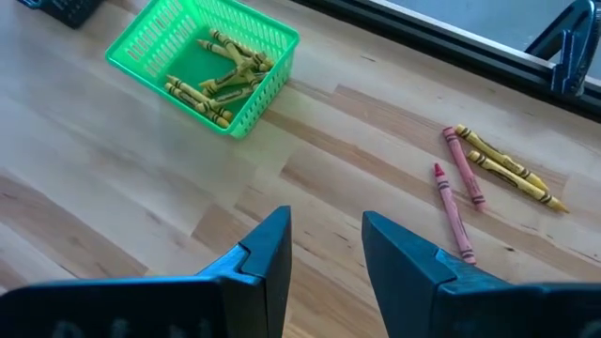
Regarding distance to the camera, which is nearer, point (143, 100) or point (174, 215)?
point (174, 215)

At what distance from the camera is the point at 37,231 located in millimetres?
304

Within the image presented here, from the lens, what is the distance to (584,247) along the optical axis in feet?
0.830

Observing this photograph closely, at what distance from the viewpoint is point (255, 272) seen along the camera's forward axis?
2.47 inches

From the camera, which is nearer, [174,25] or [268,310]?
[268,310]

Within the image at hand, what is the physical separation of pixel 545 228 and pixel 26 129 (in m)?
0.532

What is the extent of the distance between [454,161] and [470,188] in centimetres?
2.9

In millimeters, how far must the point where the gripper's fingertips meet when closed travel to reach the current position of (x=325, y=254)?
173

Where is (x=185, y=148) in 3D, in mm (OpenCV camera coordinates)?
(-124, -21, 312)

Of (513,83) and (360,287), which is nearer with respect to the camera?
(360,287)

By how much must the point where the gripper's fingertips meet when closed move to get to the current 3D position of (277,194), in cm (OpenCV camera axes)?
(-3.8, 0.6, 18.1)

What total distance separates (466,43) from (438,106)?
0.066 m

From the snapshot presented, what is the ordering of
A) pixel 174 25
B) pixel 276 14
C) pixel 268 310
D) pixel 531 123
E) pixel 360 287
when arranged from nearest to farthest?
pixel 268 310 < pixel 360 287 < pixel 531 123 < pixel 174 25 < pixel 276 14

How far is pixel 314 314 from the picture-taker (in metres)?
0.260

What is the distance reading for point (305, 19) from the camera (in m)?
0.338

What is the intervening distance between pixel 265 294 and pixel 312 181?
0.229 m

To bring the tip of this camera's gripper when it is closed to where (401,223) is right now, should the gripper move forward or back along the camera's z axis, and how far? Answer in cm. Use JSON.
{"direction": "forward", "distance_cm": 16.3}

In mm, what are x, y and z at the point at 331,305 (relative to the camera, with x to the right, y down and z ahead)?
(21, 117, 261)

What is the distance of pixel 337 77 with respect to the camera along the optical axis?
316 millimetres

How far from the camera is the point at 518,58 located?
28.4 centimetres

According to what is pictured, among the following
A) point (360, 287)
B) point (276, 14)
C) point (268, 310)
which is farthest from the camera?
point (276, 14)

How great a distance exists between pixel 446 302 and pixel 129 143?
0.343 metres

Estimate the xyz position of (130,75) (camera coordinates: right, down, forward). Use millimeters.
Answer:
(-158, -85, 273)

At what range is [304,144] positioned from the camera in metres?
0.301

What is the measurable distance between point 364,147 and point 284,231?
0.727 feet

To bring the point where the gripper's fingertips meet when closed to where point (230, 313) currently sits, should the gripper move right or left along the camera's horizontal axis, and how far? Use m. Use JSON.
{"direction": "left", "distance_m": 0.021}

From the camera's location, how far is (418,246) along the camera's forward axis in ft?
0.252
